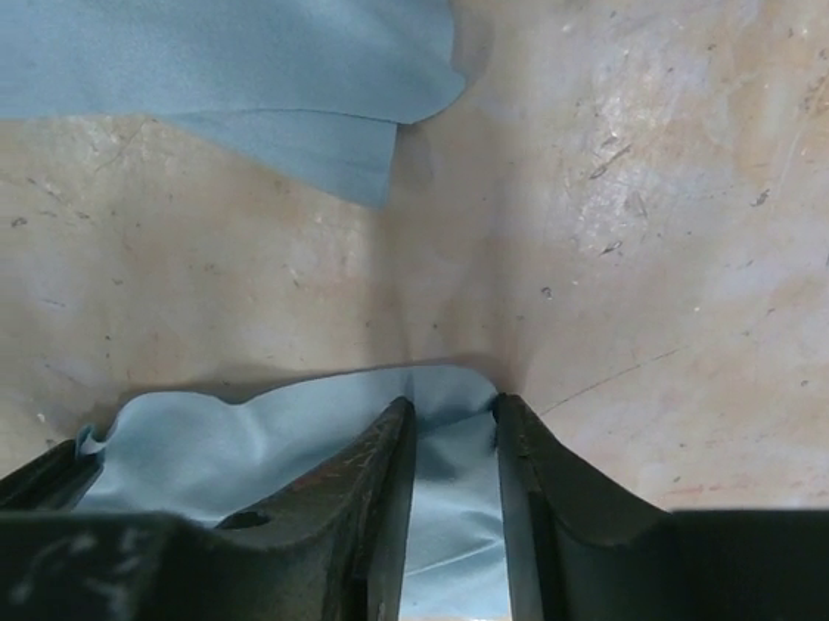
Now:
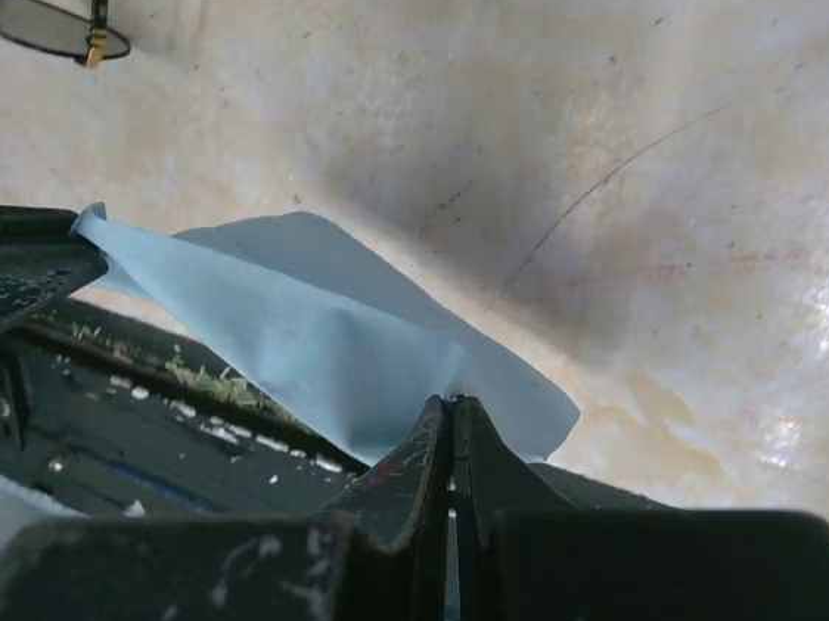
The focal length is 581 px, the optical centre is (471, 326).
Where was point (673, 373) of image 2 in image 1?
hidden
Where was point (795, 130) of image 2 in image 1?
[758, 373]
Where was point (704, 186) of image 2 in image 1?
[651, 426]
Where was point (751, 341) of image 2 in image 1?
hidden
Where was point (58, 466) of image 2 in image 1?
out of view
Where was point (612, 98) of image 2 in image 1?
[543, 334]
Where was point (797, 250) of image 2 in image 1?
[745, 480]
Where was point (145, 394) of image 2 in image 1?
out of view
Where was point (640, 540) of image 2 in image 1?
on the gripper
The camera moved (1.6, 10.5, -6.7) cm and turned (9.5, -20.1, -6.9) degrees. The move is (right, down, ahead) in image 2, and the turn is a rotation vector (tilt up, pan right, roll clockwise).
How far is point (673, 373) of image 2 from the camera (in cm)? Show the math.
In image 1: hidden, so can't triangulate
Depth ≈ 21.3 cm
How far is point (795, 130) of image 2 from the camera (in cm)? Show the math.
In image 1: (758, 373)
Lens distortion: small
Without the rotation = (758, 373) rotated by (-9.5, 20.1, 6.9) degrees = (1083, 565)
Shift in y = 565 - 130 = 435 px
Pixels from centre = 565 - 326 = 239 px
Depth = (focal length · move down - pixels from centre · move ahead) / shift = (581 · 10.5 - 239 · (-6.7)) / 435 = (6100.5 - (-1601.3)) / 435 = 7701.8 / 435 = 17.7 cm
